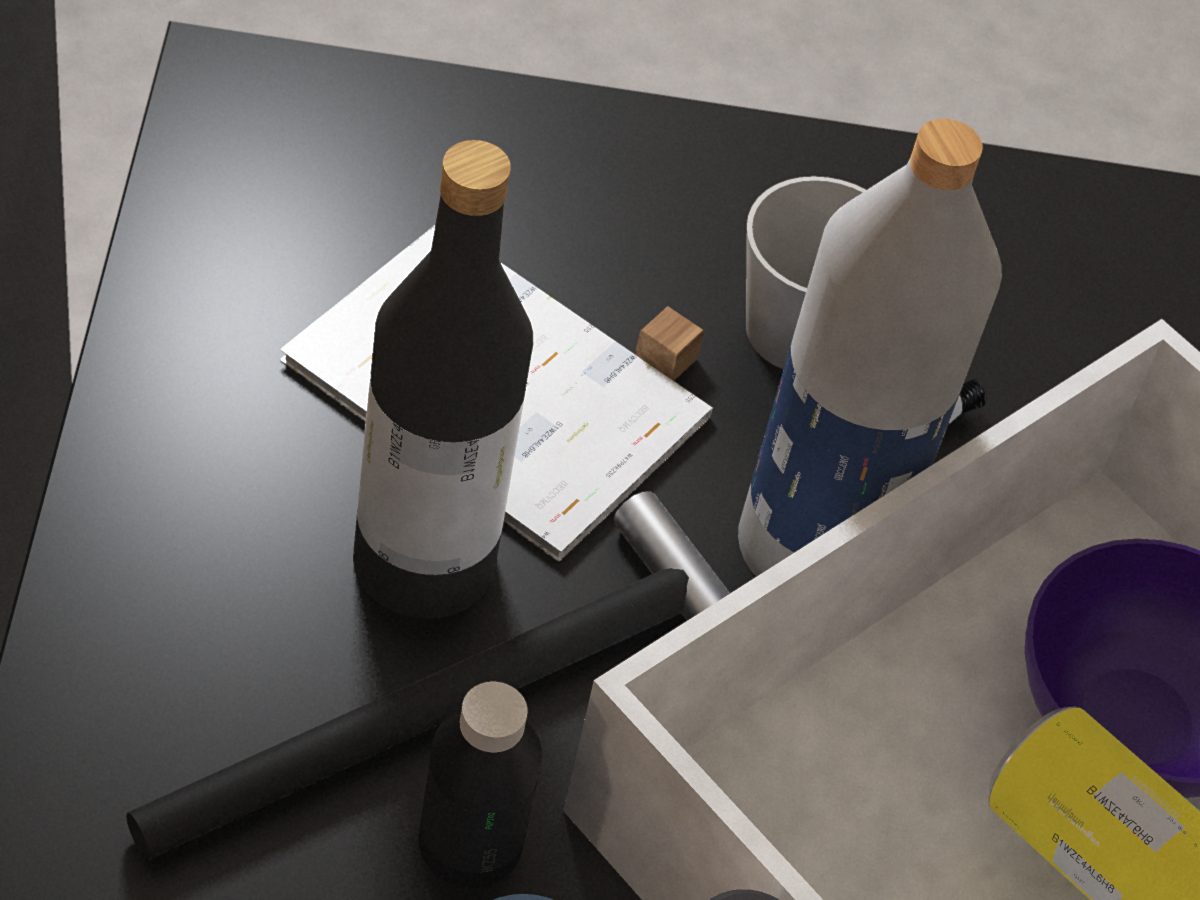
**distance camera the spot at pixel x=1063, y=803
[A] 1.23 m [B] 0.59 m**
[A]

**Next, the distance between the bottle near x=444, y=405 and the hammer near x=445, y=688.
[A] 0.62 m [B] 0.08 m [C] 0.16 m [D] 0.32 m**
[C]

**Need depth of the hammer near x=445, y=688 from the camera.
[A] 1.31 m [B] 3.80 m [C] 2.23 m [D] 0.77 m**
[A]

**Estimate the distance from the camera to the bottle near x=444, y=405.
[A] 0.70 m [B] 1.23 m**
[B]

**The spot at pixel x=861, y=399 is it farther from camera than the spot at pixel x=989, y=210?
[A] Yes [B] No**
[B]

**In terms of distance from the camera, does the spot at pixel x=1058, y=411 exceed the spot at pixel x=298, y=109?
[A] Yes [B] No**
[B]

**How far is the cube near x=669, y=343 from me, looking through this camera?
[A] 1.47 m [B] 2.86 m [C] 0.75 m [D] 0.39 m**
[A]

